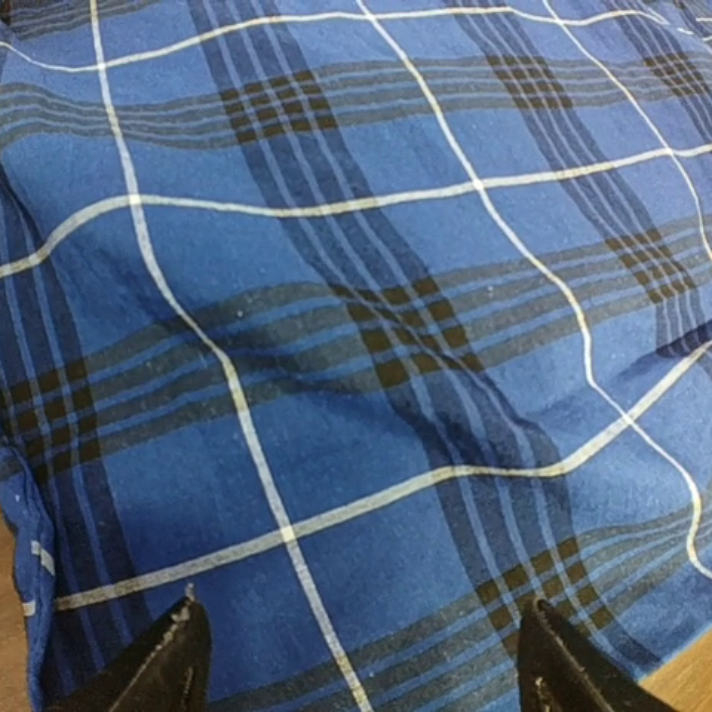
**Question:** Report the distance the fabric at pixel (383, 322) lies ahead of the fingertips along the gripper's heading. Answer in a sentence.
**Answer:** It's 5.9 cm.

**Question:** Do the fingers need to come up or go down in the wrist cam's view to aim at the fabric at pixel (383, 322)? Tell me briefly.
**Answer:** Looks like up.

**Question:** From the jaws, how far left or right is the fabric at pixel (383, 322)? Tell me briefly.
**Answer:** About 0.5 cm to the right.

